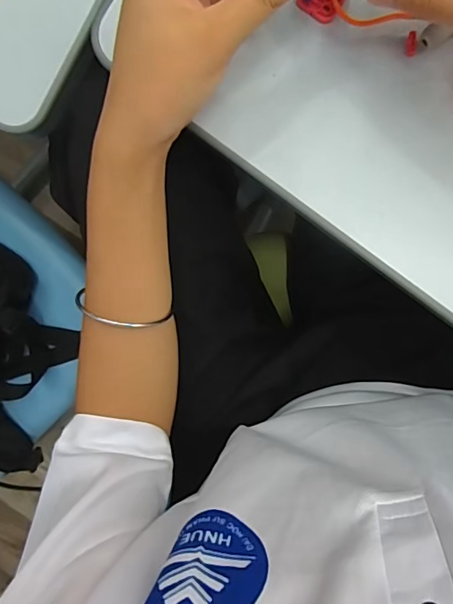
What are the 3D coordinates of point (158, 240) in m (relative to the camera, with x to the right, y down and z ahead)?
(-0.043, -0.039, 0.286)

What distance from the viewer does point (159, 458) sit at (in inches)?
12.85

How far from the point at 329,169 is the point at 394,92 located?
57mm

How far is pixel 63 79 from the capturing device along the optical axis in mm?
285

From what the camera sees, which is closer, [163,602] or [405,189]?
[163,602]

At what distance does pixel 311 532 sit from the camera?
241 mm

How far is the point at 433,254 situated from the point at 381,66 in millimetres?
116

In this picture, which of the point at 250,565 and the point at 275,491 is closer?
the point at 250,565

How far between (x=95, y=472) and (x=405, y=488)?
0.627 feet

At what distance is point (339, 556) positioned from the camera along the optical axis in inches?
8.80

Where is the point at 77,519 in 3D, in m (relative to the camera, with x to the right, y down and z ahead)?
(-0.085, 0.124, 0.266)

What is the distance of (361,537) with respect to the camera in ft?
0.757

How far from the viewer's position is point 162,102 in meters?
0.220

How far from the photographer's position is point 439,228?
27.2cm

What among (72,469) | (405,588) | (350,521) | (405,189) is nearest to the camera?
(405,588)

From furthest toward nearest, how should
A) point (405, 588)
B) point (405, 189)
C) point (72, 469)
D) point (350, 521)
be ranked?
1. point (72, 469)
2. point (405, 189)
3. point (350, 521)
4. point (405, 588)

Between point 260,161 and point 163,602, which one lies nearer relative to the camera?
point 163,602

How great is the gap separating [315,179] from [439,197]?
0.075 m

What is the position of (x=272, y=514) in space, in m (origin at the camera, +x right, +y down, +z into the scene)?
(0.026, 0.118, 0.255)

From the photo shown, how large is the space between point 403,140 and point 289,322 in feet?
1.094

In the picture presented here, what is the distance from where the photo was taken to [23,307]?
57.7 centimetres

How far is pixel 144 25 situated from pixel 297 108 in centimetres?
10.2

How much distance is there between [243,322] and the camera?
1.337ft
